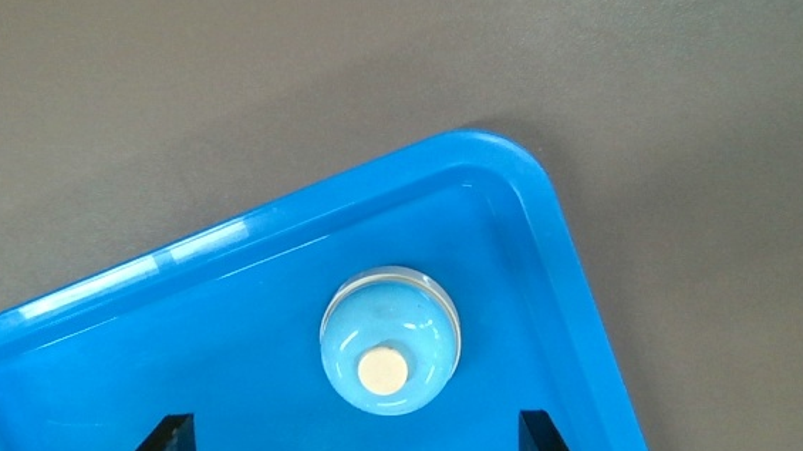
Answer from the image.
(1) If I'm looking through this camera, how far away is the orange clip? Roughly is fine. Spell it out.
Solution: Orange clip not found.
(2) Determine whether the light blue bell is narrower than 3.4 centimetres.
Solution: No.
